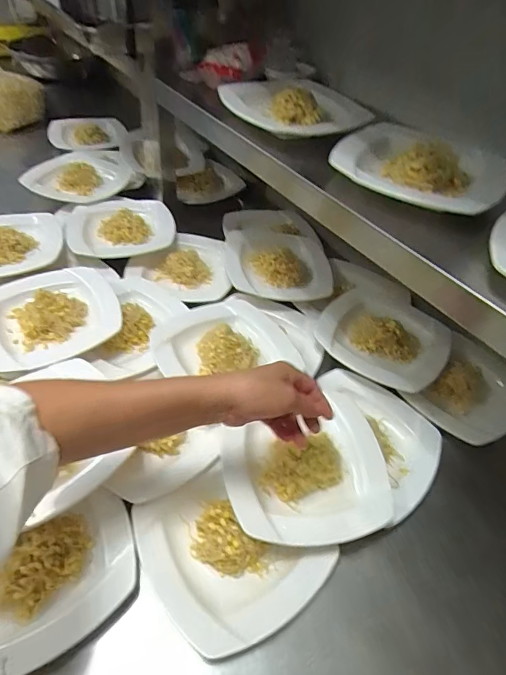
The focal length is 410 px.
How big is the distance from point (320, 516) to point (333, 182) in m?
0.41

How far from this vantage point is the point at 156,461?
0.54 meters

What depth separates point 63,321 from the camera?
0.62 meters

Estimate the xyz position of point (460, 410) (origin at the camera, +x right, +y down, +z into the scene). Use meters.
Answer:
(0.321, 0.113, 0.640)

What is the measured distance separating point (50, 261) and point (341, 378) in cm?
53.0

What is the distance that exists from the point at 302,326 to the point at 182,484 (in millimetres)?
324

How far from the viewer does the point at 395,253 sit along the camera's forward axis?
27.19 inches

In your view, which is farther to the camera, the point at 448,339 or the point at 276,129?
the point at 448,339

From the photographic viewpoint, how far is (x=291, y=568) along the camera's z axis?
47.0cm

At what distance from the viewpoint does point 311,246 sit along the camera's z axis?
79.4cm

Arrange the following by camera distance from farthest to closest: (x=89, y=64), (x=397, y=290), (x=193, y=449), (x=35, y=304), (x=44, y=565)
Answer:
(x=89, y=64) → (x=397, y=290) → (x=35, y=304) → (x=193, y=449) → (x=44, y=565)

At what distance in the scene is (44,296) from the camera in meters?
0.64

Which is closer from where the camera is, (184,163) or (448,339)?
(448,339)

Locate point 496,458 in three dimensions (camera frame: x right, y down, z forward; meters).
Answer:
(0.341, 0.170, 0.580)

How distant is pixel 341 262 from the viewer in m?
0.83

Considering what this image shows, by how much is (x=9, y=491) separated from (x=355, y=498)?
0.38 metres

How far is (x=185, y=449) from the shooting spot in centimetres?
55.7

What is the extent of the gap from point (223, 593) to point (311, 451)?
182 mm

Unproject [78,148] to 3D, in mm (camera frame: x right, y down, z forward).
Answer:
(-430, -467, 1023)

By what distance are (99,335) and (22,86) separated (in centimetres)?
87.0

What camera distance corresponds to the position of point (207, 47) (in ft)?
2.39

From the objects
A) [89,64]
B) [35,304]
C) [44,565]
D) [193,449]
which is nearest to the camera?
[44,565]
